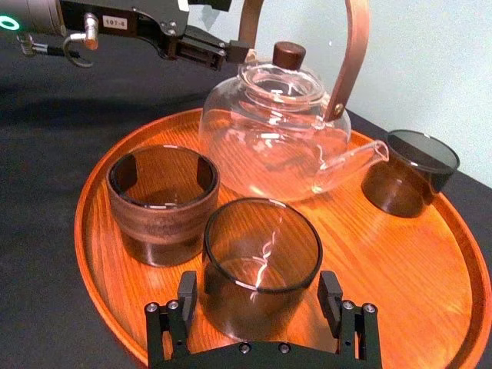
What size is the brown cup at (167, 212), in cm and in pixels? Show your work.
Real span ≈ 8.5 cm
Opposite edges: (157, 146), (176, 263)
Span in pixels = √((176 - 157)² + (263 - 146)²) = 119 px
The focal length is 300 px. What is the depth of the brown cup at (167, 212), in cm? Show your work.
Distance from the camera = focal length × real span / span in pixels = 300 × 8.5 / 119 = 21.4 cm
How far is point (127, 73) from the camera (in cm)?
46.9
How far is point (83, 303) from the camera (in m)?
0.187
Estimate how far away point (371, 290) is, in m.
0.220
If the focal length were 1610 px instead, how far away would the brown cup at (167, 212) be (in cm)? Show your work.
Distance from the camera = focal length × real span / span in pixels = 1610 × 8.5 / 119 = 115.0 cm
